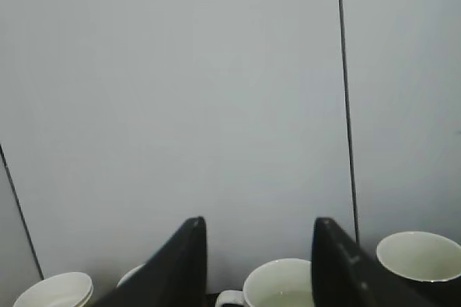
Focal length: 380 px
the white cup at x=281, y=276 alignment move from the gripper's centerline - right 28 mm, then down 189 mm
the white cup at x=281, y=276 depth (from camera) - 387 mm
